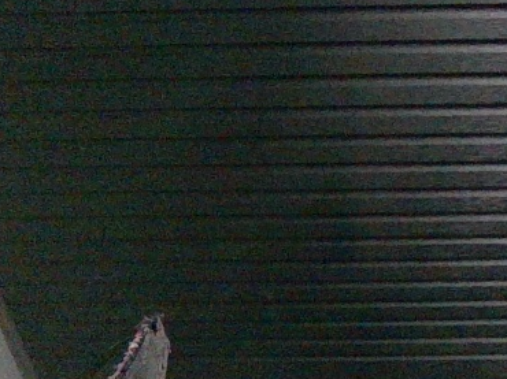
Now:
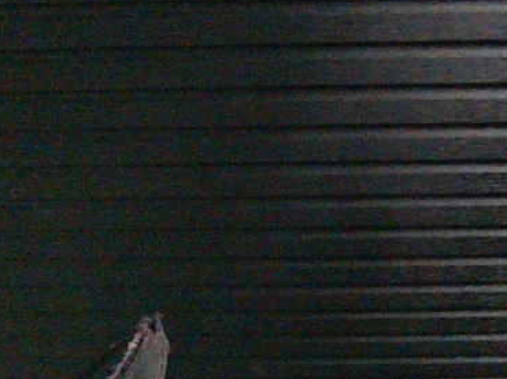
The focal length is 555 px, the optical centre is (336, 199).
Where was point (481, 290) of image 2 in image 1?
[457, 224]
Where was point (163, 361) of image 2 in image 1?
on the gripper
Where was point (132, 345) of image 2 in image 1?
on the gripper
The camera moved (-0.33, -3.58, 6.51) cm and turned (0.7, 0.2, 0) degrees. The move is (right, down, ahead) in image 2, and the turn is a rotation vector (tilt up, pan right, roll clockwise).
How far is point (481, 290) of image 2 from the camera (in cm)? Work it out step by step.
In image 1: (457, 224)
Lens distortion: small
Without the rotation = (457, 224) rotated by (-0.7, -0.2, 0) degrees = (455, 231)
Parallax in y = 231 − 290 = -59 px
Pixels from centre = 231 − 199 = 32 px
Depth = (focal length × move down − pixels from centre × move ahead) / parallax = (555 × (-3.58) − 32 × 6.51) / (-59) = (-1986.9 − 208.32) / (-59) = -2195.22 / (-59) = 37.2 cm
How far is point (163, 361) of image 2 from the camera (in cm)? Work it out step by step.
In image 1: it moves with the camera, so can't triangulate
Depth by eye ≈ 10.0 cm
